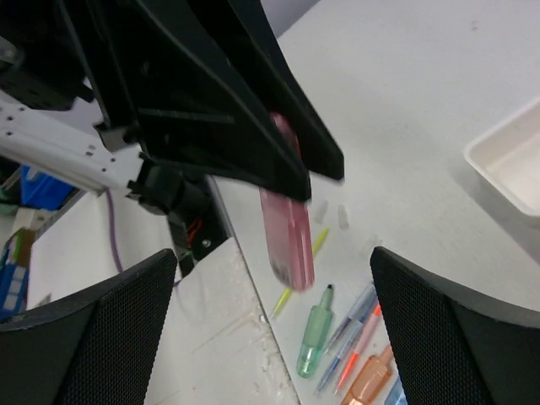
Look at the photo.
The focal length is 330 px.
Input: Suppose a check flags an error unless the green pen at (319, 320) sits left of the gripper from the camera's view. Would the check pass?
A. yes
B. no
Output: B
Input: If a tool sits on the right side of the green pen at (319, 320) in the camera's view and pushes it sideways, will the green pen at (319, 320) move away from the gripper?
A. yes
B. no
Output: B
